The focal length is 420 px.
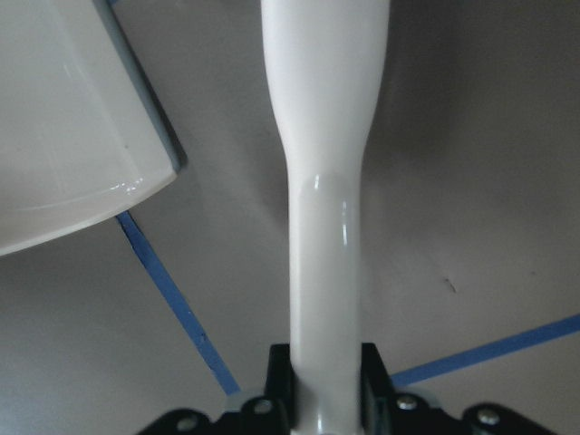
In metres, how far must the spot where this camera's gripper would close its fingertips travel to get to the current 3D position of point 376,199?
0.08

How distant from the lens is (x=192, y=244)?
8.63 inches

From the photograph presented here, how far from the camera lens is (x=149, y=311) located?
236mm

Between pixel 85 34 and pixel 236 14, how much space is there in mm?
69

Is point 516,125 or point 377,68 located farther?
point 516,125

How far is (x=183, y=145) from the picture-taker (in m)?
0.20

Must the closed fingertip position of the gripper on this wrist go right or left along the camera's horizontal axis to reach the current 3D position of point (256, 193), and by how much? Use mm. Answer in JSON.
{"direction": "left", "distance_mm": 29}

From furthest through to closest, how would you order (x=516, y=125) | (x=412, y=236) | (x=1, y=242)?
1. (x=1, y=242)
2. (x=412, y=236)
3. (x=516, y=125)

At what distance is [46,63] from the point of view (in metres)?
0.20

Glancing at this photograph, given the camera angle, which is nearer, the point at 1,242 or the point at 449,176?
the point at 449,176

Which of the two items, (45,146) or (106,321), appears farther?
(106,321)

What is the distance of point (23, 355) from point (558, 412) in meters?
0.31

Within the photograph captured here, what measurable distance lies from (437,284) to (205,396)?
150 millimetres

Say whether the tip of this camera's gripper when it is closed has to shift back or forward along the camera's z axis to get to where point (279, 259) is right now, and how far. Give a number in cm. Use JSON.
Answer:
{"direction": "forward", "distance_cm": 5.6}

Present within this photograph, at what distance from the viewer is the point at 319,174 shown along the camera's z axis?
13.3 centimetres

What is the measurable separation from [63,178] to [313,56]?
0.15 metres

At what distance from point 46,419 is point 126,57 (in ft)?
0.77

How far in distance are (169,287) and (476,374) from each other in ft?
0.56

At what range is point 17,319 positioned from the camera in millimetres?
249

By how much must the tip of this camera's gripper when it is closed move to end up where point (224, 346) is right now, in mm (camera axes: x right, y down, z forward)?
(-50, 15, 77)

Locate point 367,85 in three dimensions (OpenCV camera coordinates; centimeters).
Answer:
(2.4, -4.2, 13.4)

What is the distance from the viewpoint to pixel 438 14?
17.2 cm

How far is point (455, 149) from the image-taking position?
189 mm

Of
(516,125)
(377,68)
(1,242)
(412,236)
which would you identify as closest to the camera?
(377,68)

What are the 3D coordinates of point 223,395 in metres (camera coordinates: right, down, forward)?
(-0.040, 0.105, 0.249)

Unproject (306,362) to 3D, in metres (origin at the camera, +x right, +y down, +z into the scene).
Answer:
(0.005, 0.046, 0.134)

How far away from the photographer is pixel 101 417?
26.6cm
